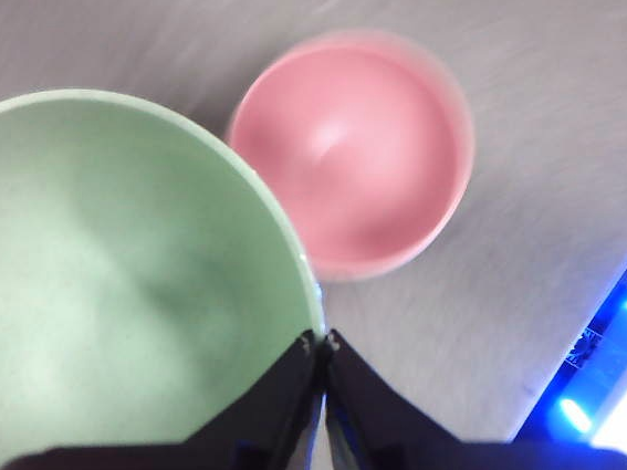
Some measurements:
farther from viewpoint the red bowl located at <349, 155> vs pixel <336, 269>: The red bowl located at <349, 155>
